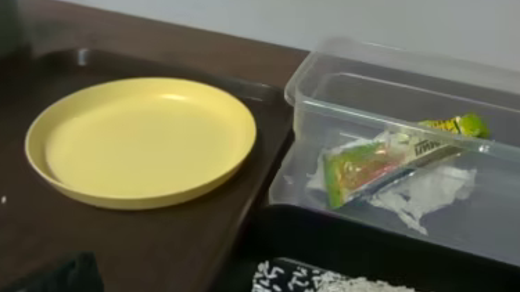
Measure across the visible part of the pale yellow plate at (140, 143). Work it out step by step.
True size ≈ 18.1 cm
Edge pixels: (25, 143), (253, 143)
Size in pixels = 253 - 25 = 228 px
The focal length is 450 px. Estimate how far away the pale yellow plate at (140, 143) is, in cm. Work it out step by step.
Depth = focal length × true size / size in pixels = 450 × 18.1 / 228 = 35.7 cm
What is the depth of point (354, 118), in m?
0.311
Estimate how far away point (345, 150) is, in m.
0.362
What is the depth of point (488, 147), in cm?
31.2
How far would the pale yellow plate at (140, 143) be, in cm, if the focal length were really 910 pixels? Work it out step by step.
Depth = focal length × true size / size in pixels = 910 × 18.1 / 228 = 72.2 cm
